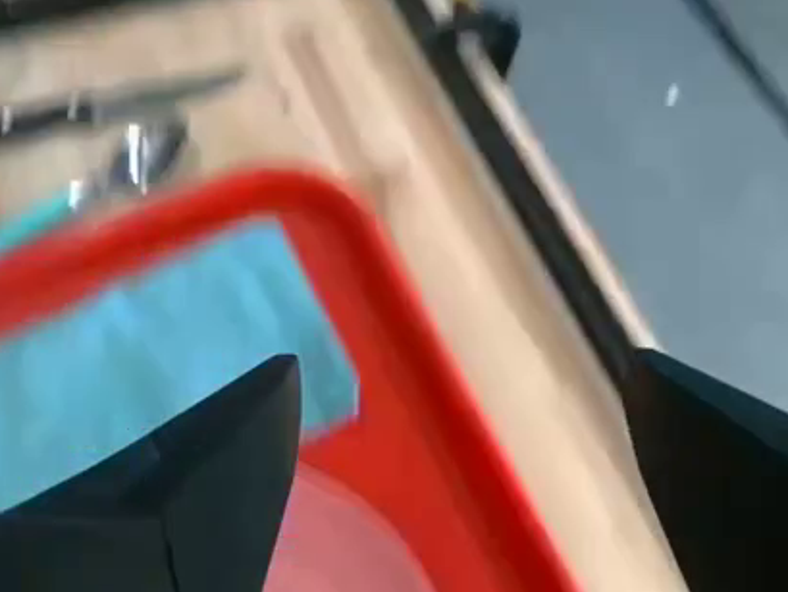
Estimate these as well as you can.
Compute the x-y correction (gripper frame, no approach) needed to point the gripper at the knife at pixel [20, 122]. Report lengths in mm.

The planar move that aligns the end effector with the knife is 258 mm left and 3 mm up.

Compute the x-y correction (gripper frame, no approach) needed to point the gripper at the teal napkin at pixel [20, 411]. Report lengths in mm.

The planar move that aligns the end effector with the teal napkin is 213 mm left and 130 mm down.

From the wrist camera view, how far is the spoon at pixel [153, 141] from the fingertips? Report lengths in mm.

Right now, the spoon at pixel [153, 141] is 361 mm from the gripper tips.

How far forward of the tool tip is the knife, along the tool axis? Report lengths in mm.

Counting only the direction the gripper points, the knife is ahead of the jaw tips by 312 mm.

